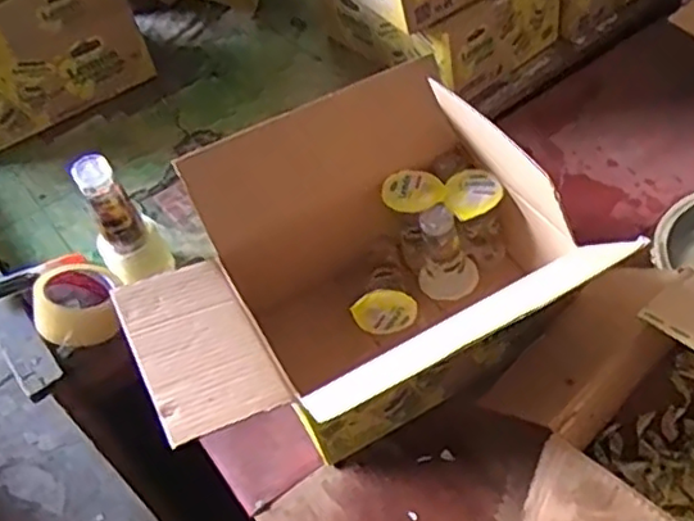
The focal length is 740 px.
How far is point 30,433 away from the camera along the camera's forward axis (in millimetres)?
1672

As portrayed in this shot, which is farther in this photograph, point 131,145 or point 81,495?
point 81,495

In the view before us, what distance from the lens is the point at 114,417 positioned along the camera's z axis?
101.4 centimetres

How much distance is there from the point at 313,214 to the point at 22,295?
0.366 meters

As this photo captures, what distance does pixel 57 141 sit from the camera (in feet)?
3.861

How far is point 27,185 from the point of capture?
43.47 inches

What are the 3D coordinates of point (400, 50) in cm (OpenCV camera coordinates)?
(8.3, -32.3, 112.6)

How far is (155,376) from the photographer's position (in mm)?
718

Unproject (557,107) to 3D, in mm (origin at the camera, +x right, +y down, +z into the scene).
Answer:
(327, -238, 1120)

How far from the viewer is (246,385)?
71.2 centimetres

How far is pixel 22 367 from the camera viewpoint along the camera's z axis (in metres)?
0.866

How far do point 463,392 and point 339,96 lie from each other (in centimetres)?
35.0

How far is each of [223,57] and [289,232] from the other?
544 millimetres

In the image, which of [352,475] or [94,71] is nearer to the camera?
[352,475]

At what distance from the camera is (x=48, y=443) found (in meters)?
1.653

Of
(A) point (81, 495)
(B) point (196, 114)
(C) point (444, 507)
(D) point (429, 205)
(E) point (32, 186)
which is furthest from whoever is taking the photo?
(A) point (81, 495)

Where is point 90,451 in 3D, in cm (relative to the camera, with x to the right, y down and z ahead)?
(-54.5, 40.6, 164.1)

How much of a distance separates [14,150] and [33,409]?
0.733 metres

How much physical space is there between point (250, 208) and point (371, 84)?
7.55 inches

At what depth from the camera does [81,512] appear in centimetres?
158.0

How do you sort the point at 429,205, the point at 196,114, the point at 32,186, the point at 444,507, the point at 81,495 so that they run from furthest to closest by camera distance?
the point at 81,495 → the point at 196,114 → the point at 32,186 → the point at 429,205 → the point at 444,507

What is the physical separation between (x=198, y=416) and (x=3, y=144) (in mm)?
687

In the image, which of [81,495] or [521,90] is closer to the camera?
[521,90]
